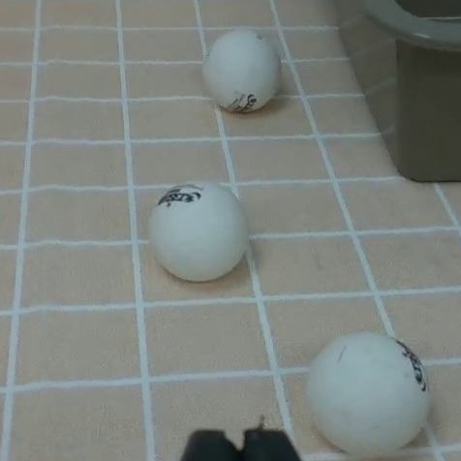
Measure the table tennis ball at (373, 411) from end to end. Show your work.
Actual size ≈ 3.9 cm
Edges: (350, 334), (386, 453)
Size in pixels = √((386 - 350)² + (453 - 334)²) = 124 px
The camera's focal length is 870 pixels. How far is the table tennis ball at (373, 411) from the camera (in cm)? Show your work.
Depth = focal length · actual size / size in pixels = 870 · 3.9 / 124 = 27.4 cm
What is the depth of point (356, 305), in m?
0.346
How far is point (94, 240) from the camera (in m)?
0.370
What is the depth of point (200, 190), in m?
0.333
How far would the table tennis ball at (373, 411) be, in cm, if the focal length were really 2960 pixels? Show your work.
Depth = focal length · actual size / size in pixels = 2960 · 3.9 / 124 = 93.1 cm
